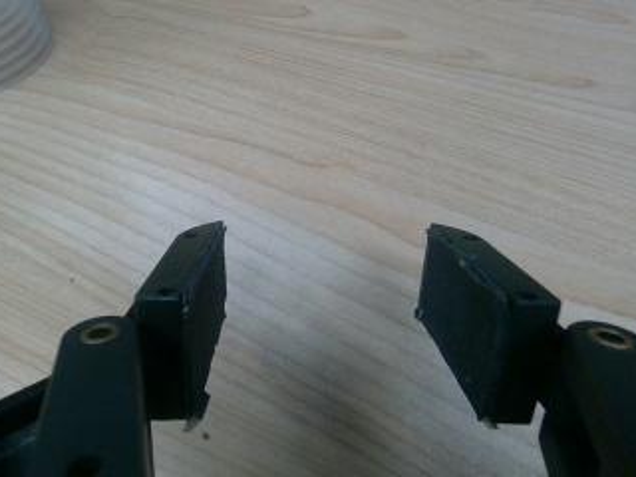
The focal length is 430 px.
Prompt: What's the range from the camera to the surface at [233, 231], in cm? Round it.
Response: 14cm.

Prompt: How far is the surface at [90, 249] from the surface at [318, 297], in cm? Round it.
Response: 8cm.

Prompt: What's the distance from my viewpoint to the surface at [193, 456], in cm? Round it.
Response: 11cm.

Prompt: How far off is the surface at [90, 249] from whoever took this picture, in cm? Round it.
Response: 14cm.

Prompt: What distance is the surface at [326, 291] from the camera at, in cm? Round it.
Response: 13cm.

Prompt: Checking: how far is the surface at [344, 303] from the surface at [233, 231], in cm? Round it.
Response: 4cm.

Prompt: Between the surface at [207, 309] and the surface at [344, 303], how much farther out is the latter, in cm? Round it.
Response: 5cm.

